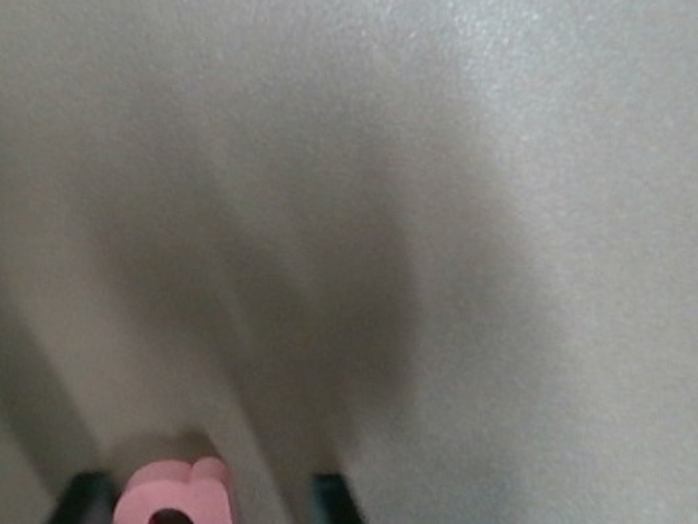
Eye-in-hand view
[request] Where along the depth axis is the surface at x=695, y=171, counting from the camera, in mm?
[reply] Depth: 142 millimeters.
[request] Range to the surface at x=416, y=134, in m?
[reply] That's 0.14 meters.
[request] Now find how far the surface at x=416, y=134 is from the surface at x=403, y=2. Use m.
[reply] Close to 0.02 meters.
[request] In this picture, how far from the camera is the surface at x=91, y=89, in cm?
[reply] Around 13 centimeters.
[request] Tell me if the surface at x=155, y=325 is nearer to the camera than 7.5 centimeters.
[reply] no
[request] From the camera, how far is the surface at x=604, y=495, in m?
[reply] The depth is 0.16 meters.
